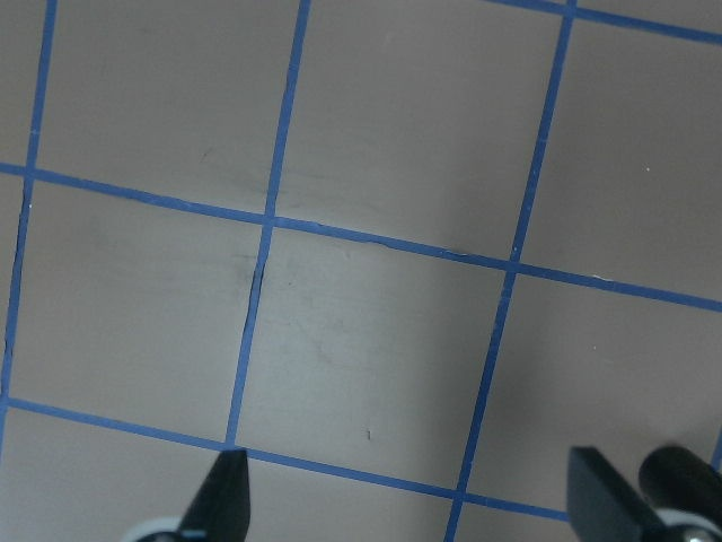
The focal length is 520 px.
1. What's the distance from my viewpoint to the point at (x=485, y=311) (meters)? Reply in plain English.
The distance from the camera to the point at (x=485, y=311) is 0.506 meters.
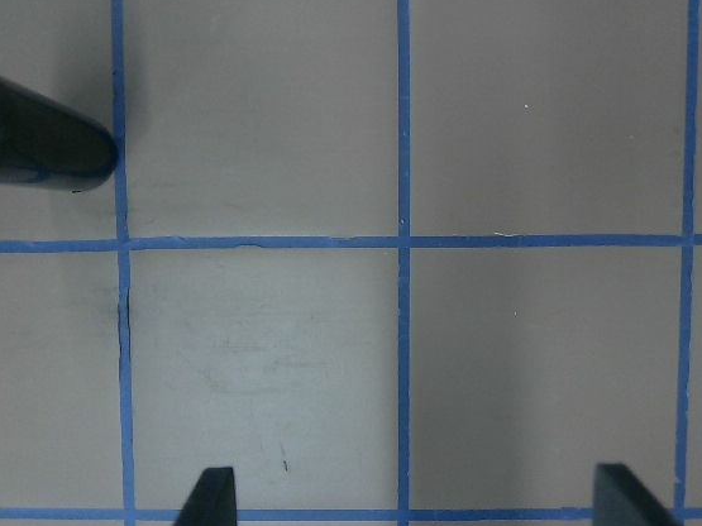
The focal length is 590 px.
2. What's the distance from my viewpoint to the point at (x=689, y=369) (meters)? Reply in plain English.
The distance from the camera to the point at (x=689, y=369) is 0.491 meters.
